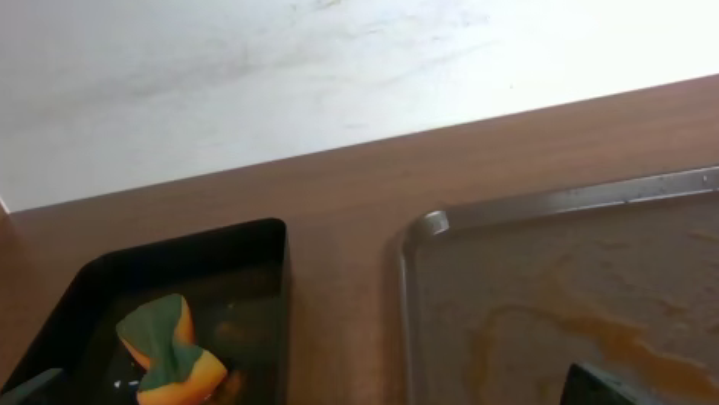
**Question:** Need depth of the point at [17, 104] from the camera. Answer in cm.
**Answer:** About 63.0 centimetres

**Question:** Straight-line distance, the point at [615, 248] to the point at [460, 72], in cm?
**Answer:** About 30.9 centimetres

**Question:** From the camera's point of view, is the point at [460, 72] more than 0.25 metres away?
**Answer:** Yes

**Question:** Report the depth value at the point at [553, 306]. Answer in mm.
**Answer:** About 323 millimetres

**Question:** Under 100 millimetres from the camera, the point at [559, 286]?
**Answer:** No

